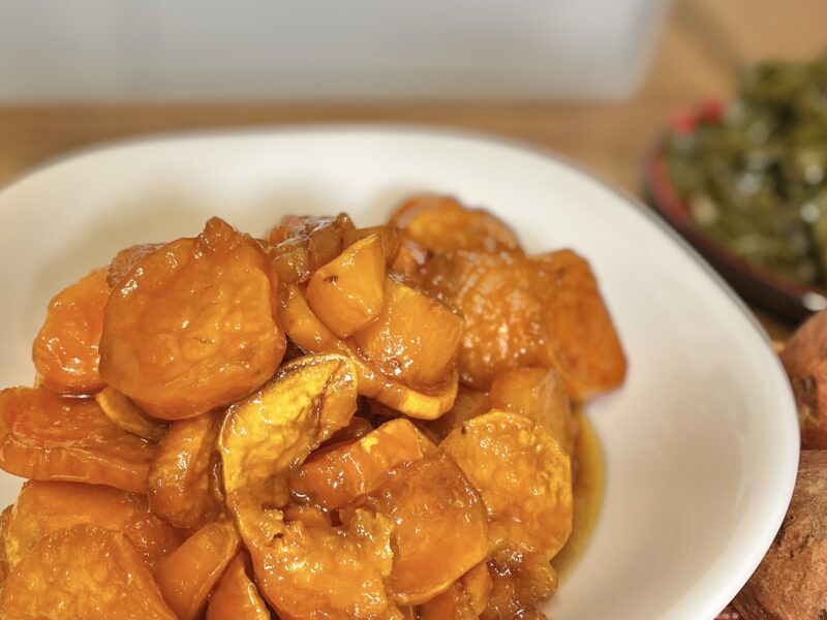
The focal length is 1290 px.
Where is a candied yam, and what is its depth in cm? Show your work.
Location: (193, 326)
Edges: (133, 400), (257, 243)
Size in the image = sqrt((257 - 133)^2 + (400 - 243)^2) = 200 px
Actual size ≈ 5.3 cm
Depth = focal length * actual size / size in the image = 1290 * 5.3 / 200 = 34.2 cm
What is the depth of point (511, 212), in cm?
50.7
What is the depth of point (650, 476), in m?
0.408
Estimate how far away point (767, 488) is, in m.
0.362
